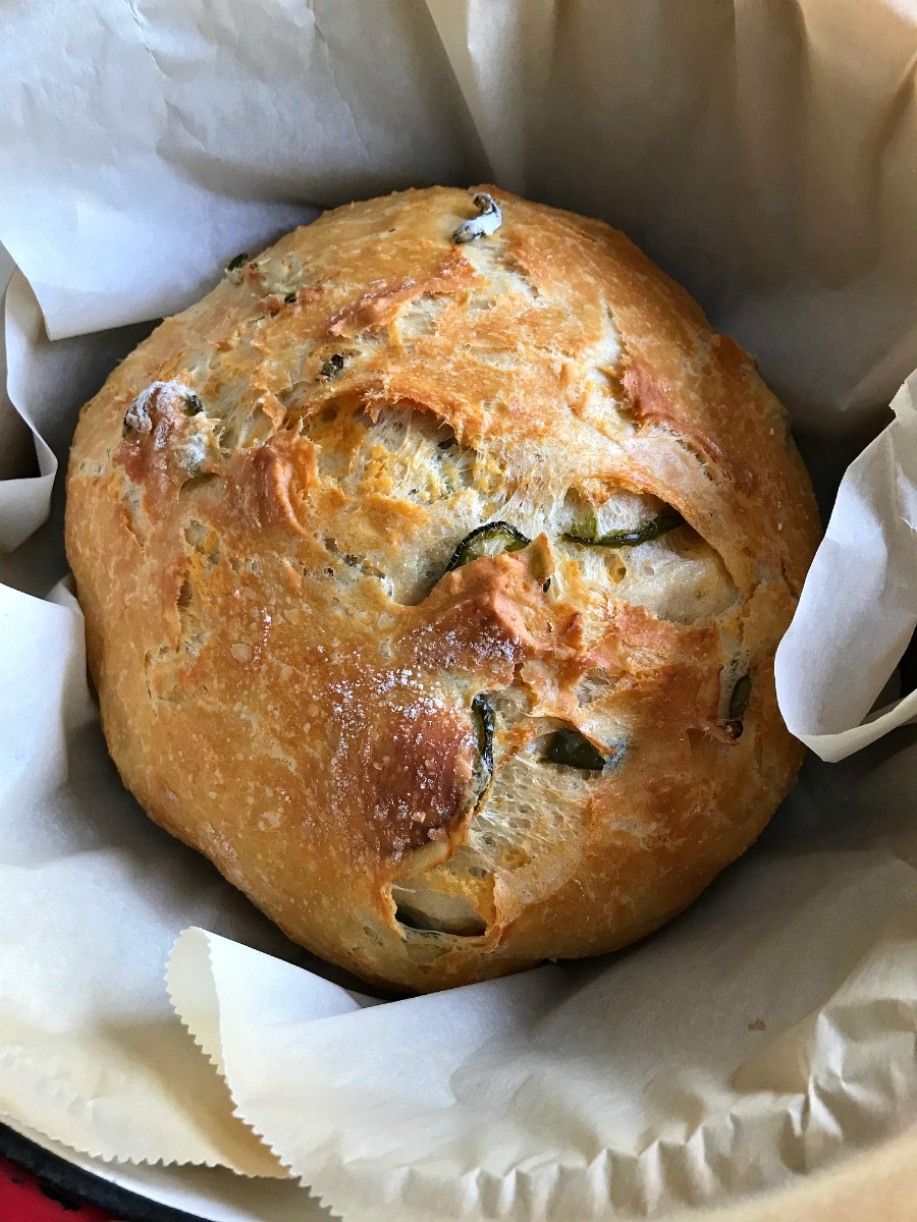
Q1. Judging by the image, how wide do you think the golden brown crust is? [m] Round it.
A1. The real width of the golden brown crust is roughly 0.20m.

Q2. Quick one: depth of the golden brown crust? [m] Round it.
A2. Looking through the camera, the golden brown crust is about 0.40m away.

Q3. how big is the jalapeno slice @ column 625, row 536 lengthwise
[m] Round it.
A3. End to end, the jalapeno slice @ column 625, row 536 spans about 0.03m.

